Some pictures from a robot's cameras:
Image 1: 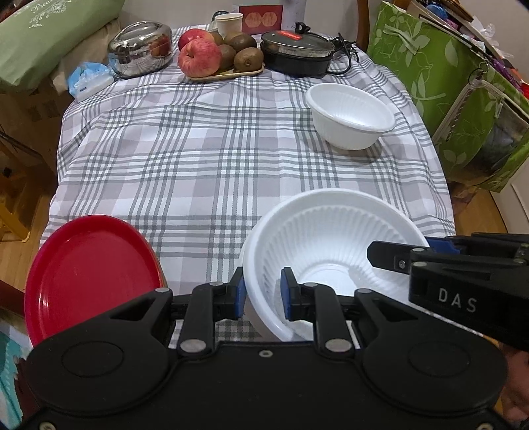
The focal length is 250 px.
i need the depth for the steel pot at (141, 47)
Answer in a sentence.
The camera is 38.1 centimeters from the steel pot at (141, 47).

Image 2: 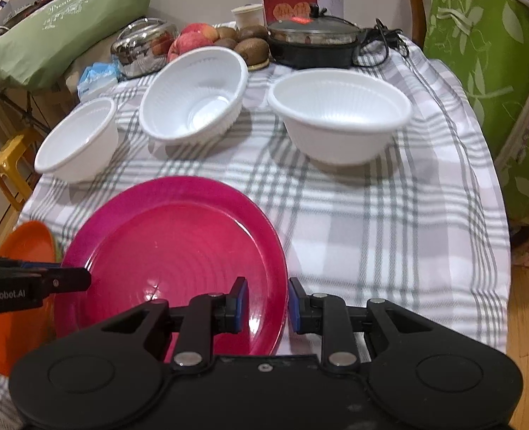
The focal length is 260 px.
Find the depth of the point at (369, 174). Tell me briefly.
Looks like 22.8 centimeters.

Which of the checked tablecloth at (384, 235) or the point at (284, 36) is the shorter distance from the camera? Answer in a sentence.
That's the checked tablecloth at (384, 235).

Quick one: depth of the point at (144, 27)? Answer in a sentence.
It's about 40.7 centimeters away.

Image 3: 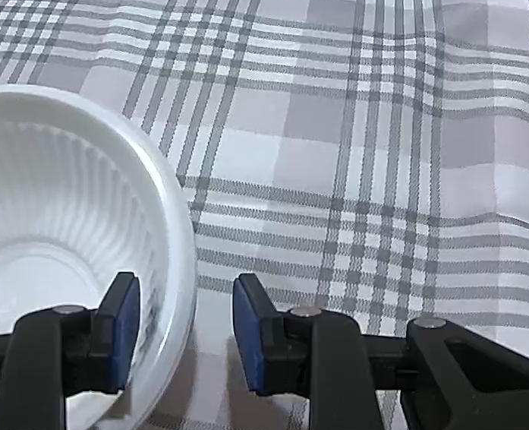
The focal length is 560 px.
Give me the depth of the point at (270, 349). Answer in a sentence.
It's about 10.1 centimeters away.

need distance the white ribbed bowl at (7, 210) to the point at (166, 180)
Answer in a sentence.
My estimate is 6.8 centimeters.

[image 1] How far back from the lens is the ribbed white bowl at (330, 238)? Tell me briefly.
Roughly 20.3 centimeters from the viewpoint.

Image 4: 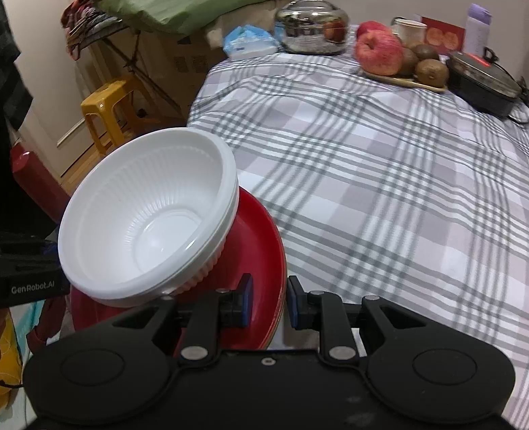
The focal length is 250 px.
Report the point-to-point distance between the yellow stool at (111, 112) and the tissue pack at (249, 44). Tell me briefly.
About 87.4 centimeters apart.

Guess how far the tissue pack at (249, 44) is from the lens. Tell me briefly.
42.0 centimeters.

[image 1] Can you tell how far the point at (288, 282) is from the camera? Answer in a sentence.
The camera is 12.2 centimeters from the point at (288, 282).

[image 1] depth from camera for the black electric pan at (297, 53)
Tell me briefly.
Estimated at 40.2 centimeters.

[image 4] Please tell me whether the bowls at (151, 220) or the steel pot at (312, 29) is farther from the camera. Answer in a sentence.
My answer is the steel pot.

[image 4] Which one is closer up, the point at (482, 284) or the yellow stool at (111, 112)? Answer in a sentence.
The point at (482, 284) is nearer.

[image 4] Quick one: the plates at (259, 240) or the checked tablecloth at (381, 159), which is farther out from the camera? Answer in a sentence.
That's the checked tablecloth.

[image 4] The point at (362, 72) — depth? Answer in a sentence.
The point at (362, 72) sits about 35.8 centimeters away.

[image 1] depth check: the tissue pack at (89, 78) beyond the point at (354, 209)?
Yes.

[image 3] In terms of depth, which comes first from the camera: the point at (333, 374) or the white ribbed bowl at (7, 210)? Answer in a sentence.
The point at (333, 374) is closer to the camera.

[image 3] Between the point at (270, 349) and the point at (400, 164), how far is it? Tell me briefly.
Best guess: 17.0 centimeters.

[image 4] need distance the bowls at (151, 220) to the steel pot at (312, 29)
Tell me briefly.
Close to 45.2 centimeters.

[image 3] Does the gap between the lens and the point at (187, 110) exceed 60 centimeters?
No.

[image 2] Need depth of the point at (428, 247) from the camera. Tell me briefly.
18.1 centimeters, roughly.

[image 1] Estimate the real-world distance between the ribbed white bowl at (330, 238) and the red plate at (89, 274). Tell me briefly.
roughly 25.7 centimeters

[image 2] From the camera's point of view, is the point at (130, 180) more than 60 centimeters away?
No.

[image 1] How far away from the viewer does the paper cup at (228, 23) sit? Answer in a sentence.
It's roughly 48.1 centimeters from the lens.

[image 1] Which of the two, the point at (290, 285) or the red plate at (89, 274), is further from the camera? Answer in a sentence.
That's the red plate at (89, 274).

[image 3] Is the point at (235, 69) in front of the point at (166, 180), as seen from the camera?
No.

